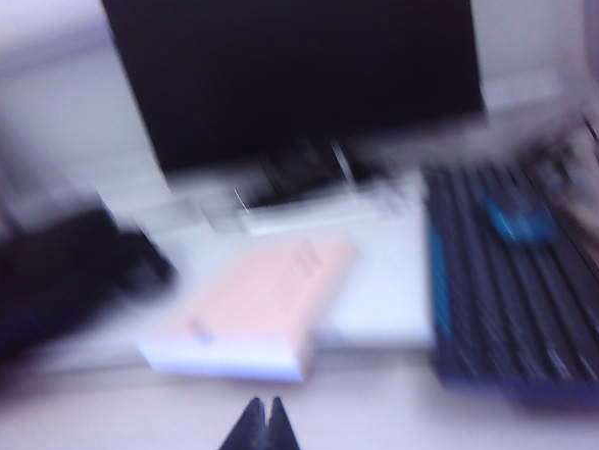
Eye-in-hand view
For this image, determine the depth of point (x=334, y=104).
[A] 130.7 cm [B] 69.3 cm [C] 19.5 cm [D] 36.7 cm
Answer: B
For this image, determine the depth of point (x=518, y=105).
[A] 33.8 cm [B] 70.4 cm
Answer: B
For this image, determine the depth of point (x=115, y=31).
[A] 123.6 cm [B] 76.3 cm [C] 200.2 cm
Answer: B
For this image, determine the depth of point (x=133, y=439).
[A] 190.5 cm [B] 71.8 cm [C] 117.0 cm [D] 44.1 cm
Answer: D
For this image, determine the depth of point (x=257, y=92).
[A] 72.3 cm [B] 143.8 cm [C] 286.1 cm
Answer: A
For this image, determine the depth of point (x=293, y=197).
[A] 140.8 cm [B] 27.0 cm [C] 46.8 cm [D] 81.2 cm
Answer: D
